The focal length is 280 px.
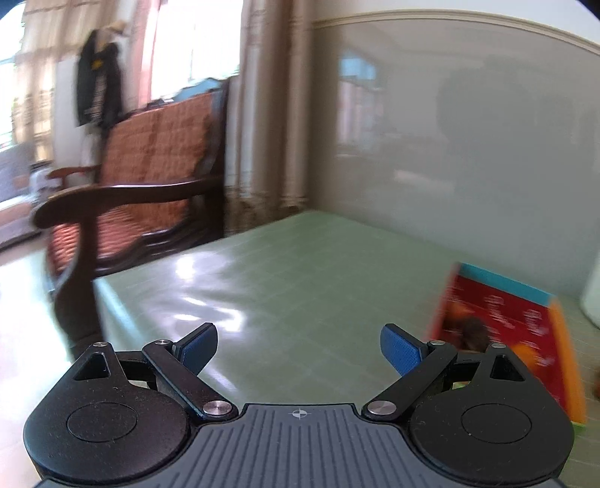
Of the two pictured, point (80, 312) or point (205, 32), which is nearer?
point (80, 312)

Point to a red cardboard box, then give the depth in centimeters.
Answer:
(503, 319), 30.2 centimeters

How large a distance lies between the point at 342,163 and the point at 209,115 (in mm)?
431

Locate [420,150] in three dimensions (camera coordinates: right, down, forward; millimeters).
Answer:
(257, -231, 523)

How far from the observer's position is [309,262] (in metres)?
0.43

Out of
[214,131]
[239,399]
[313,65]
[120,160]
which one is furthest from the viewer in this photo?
[120,160]

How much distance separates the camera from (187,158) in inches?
31.05

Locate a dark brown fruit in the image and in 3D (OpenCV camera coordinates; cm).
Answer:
[474,332], at (18.4, 7.6, 24.6)

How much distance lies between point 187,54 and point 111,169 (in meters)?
0.85

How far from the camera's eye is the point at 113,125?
4.798ft

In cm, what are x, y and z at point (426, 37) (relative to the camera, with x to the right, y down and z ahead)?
(27.5, -48.0, 41.5)

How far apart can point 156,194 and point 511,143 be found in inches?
31.16

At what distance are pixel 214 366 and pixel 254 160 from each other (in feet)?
1.74

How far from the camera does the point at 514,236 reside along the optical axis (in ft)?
1.43

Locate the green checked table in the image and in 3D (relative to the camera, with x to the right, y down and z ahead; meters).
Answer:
(300, 285), at (0.001, 0.033, 0.366)

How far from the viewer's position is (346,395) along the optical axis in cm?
21.1

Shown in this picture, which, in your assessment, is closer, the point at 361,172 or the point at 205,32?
the point at 361,172

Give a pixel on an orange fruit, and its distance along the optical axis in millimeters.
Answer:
(455, 313), 278 millimeters

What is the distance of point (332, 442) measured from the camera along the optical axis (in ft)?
0.16

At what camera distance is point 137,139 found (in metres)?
1.11

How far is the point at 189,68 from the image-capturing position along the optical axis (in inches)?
43.09
